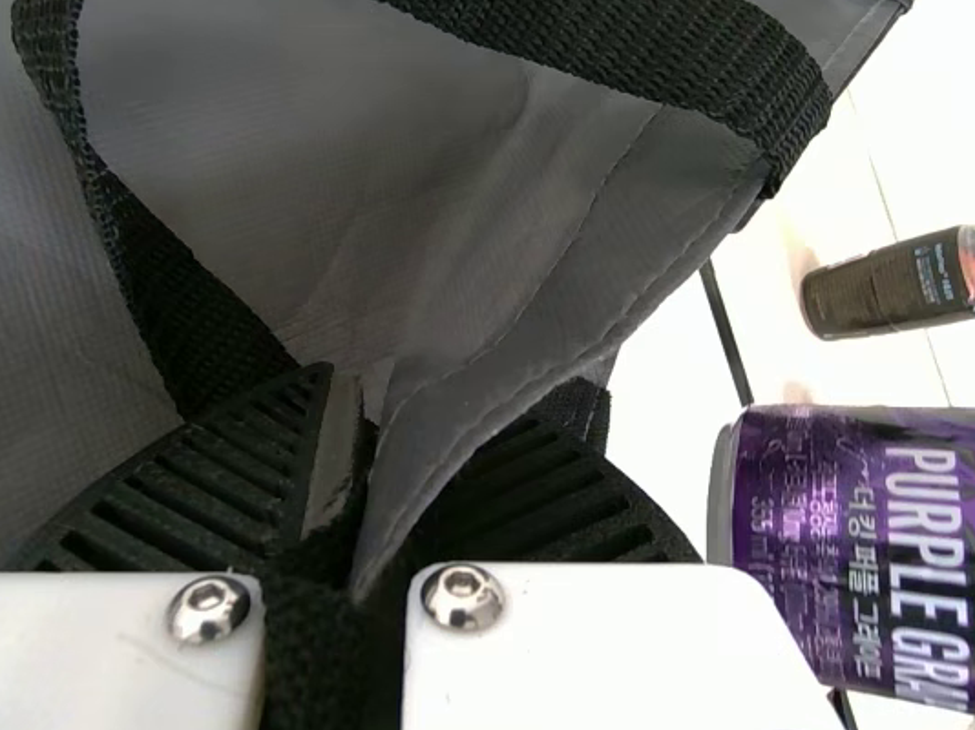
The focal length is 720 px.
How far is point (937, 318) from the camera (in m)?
0.482
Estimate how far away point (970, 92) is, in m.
0.610
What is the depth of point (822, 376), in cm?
55.9
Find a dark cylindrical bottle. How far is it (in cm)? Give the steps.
Location: (891, 283)
Endpoints: (898, 242), (915, 326)
Size in pixels = √((915 − 898)² + (326 − 242)²) = 86 px
Actual size ≈ 6.1 cm
Distance = focal length × actual size / size in pixels = 720 × 6.1 / 86 = 51.1 cm
